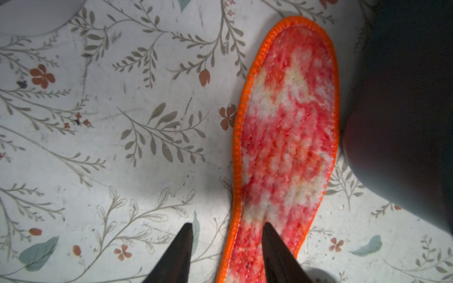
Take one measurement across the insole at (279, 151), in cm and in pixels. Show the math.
Physical size ≈ 7.3 cm
Edges: (233, 146), (335, 158)
Size in the image = √((335 - 233)² + (158 - 146)²) = 103 px
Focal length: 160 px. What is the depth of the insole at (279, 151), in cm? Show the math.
Distance from the camera = focal length · physical size / size in the image = 160 · 7.3 / 103 = 11.3 cm
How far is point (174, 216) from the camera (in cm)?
11.8
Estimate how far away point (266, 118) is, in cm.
10.8
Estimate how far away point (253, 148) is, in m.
0.108
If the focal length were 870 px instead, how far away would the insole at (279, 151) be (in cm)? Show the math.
Distance from the camera = focal length · physical size / size in the image = 870 · 7.3 / 103 = 61.7 cm
